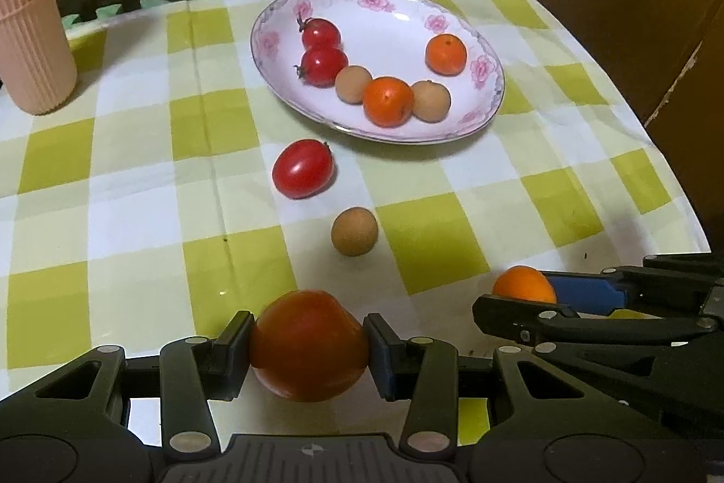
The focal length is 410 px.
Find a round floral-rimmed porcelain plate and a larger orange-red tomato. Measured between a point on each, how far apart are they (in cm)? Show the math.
Round floral-rimmed porcelain plate: pixel (386, 26), depth ≈ 30.6 cm
Larger orange-red tomato: pixel (308, 348), depth ≈ 12.4 cm
Difference in the image plane ≈ 21.7 cm
Depth difference = 30.6 - 12.4 = 18.2 cm
Distance = √(difference in the image plane² + depth difference²) = √(21.7² + 18.2²) = 28.3 cm
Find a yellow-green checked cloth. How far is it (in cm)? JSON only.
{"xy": [128, 216], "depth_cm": 21.5}
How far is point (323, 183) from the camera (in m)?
0.225
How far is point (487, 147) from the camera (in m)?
0.265
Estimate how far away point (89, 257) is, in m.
0.200
